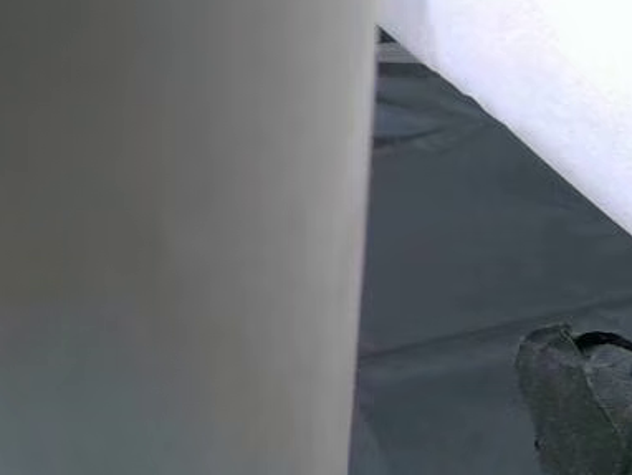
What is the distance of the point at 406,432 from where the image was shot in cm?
30.6

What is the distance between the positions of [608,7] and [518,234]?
14.3 centimetres

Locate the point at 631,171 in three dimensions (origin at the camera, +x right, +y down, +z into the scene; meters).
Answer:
(0.185, -0.038, 0.424)

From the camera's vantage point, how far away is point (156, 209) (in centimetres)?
5.2

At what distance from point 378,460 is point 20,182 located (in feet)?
0.88

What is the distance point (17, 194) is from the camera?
4.7cm

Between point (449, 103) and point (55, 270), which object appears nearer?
point (55, 270)

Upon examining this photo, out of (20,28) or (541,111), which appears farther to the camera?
(541,111)

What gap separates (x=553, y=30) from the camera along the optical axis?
477mm

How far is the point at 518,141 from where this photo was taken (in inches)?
20.92

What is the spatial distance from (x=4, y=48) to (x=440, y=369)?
0.32 meters

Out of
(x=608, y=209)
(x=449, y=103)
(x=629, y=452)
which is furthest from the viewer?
(x=449, y=103)

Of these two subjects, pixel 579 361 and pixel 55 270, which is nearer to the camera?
pixel 55 270

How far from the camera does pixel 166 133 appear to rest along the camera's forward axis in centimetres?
5.1

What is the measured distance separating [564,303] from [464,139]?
0.22 meters

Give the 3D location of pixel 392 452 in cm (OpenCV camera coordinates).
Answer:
(3.4, 9.5, 29.6)

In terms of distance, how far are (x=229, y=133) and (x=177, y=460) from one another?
0.03m

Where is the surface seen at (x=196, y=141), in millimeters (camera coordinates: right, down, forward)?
(-9, -8, 53)

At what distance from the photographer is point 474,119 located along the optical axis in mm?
586

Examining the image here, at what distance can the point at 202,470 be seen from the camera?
0.201 feet

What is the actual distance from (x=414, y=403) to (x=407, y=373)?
2.1cm

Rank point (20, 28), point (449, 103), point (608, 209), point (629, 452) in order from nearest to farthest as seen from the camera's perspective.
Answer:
1. point (20, 28)
2. point (629, 452)
3. point (608, 209)
4. point (449, 103)

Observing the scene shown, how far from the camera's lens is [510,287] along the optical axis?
0.41 metres
